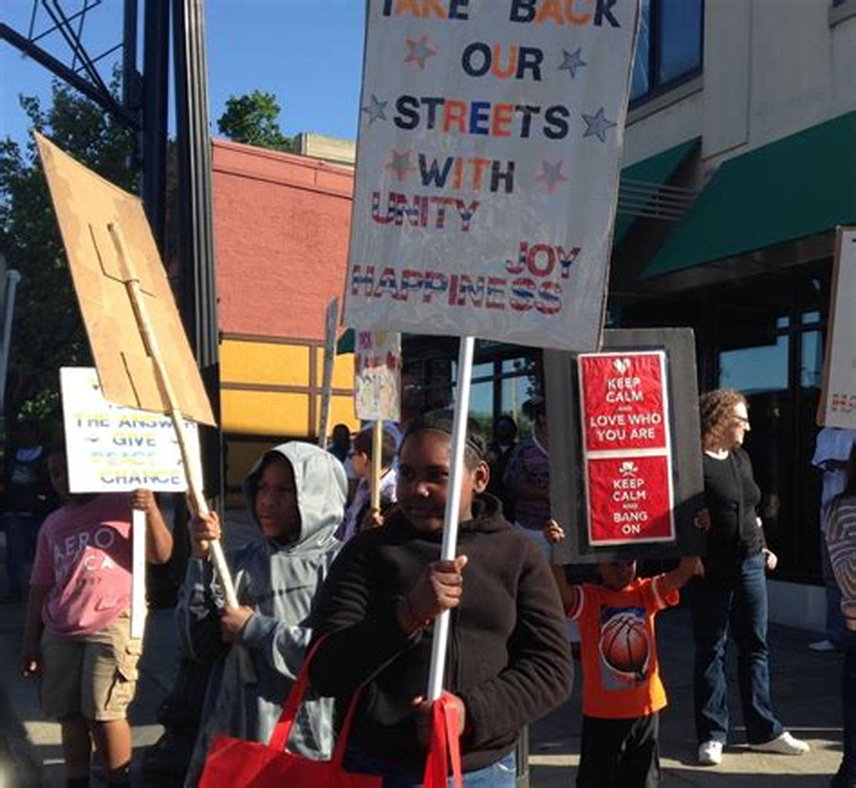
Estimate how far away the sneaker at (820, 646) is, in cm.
773.4
